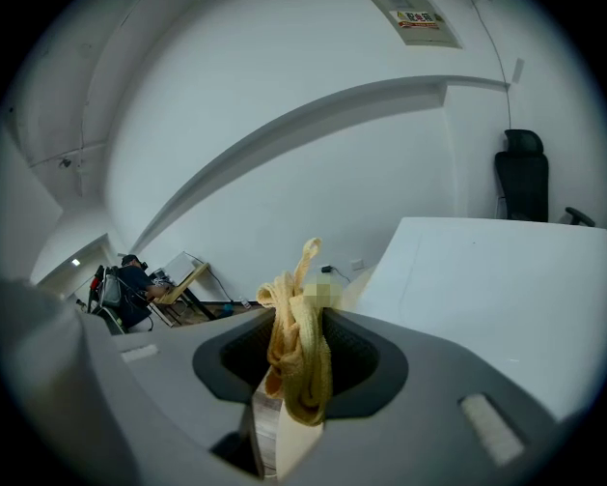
Question: If you stretched a string from the spot at pixel [345, 149] straight to the spot at pixel [372, 234], how long would it be (mm)? A rough figure will do. Reply in plain English.
Answer: The real-world distance between the spot at pixel [345, 149] and the spot at pixel [372, 234] is approximately 600 mm.

Question: I need the actual distance from the spot at pixel [312, 118] to the spot at pixel [409, 213], not the on-screen one. Give it in mm. A rough figure will do. Reply in plain English.
Answer: In the real scene, the spot at pixel [312, 118] and the spot at pixel [409, 213] are separated by 874 mm, point to point.

Question: what depth is the spot at pixel [372, 234] at
Give it in mm. A rough figure will do. Reply in plain English.
Answer: The spot at pixel [372, 234] has a depth from the camera of 996 mm.

Question: The spot at pixel [345, 149] is how far from the camera (mm)? A rough figure will do. Reply in plain English.
Answer: The spot at pixel [345, 149] appears at a camera distance of 771 mm.

